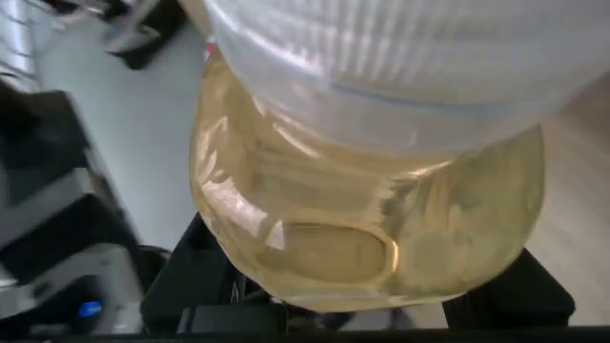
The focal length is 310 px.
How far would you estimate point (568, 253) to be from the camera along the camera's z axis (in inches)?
12.02

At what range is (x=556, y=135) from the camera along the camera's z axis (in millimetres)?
344

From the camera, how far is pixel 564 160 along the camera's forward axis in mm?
333

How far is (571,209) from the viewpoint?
1.036 ft

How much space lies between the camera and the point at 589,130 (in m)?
0.333

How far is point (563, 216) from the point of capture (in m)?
0.316
